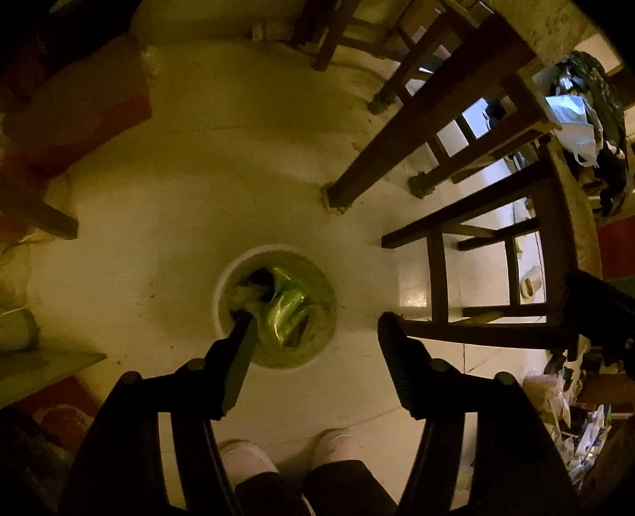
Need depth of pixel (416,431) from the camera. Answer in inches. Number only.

20.3

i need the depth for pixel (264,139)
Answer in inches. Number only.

19.1

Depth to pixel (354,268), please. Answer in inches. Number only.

20.3

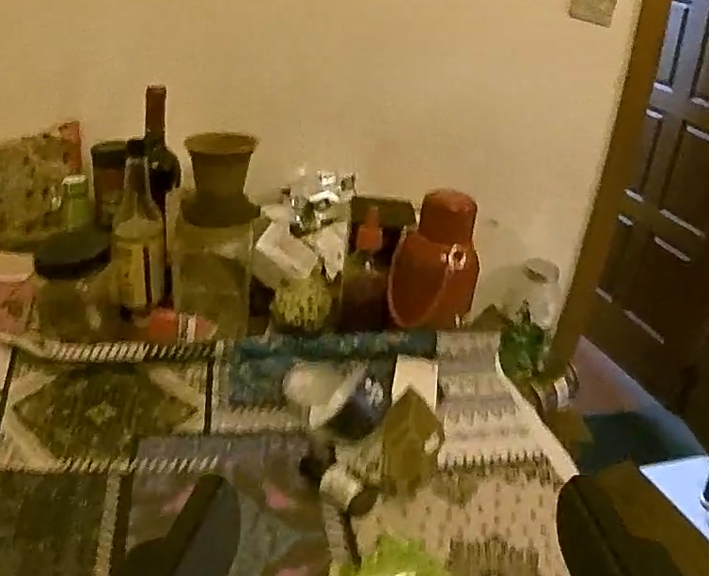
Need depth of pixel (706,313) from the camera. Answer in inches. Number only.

62.4

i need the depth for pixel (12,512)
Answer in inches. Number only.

16.5

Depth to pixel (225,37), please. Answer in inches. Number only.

29.7

